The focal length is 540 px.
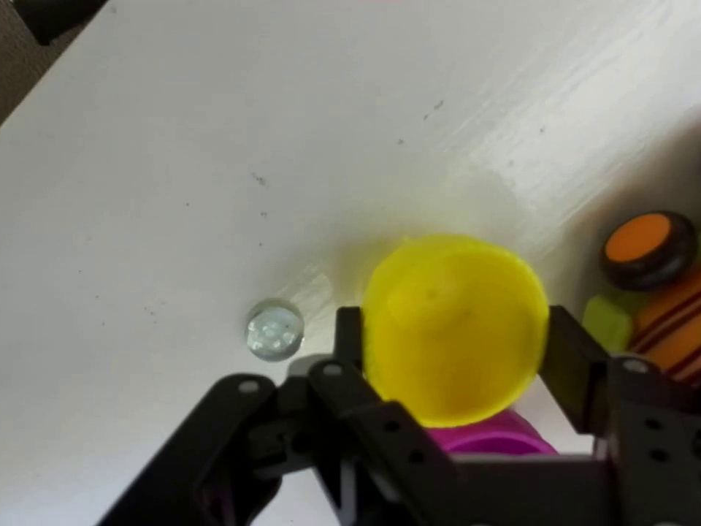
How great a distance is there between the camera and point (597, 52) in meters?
0.166

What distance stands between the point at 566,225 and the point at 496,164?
0.035m

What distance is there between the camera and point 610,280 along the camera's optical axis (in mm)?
177

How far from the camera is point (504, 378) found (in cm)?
16.7

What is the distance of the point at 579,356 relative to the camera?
135 millimetres

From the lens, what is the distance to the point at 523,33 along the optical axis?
162 millimetres

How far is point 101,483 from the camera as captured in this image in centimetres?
21.7

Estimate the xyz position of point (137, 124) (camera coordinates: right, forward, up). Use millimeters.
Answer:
(-65, 165, 42)

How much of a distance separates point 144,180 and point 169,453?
10.2 cm

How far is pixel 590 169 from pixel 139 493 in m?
0.163

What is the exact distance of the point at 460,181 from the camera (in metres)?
0.179

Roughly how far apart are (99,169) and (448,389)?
0.428 feet

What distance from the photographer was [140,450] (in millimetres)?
212

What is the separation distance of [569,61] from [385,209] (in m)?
0.073

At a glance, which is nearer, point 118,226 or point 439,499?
point 439,499

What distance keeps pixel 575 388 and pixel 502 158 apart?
3.06 inches

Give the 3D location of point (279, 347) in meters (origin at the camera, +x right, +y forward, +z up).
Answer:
(-0.026, 0.197, -0.031)

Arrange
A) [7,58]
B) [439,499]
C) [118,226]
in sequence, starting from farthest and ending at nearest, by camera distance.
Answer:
1. [7,58]
2. [118,226]
3. [439,499]

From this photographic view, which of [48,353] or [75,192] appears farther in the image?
[48,353]

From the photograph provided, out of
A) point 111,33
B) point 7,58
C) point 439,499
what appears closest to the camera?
point 439,499

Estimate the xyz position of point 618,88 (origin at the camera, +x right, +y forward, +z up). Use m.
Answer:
(0.085, 0.170, 0.056)

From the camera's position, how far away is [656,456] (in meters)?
0.087

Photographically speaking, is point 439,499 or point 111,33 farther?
point 111,33
